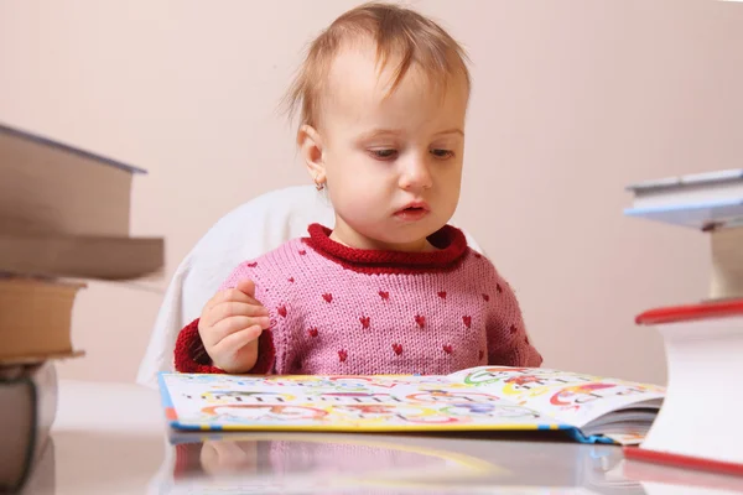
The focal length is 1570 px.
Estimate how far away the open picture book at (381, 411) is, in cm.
77.0
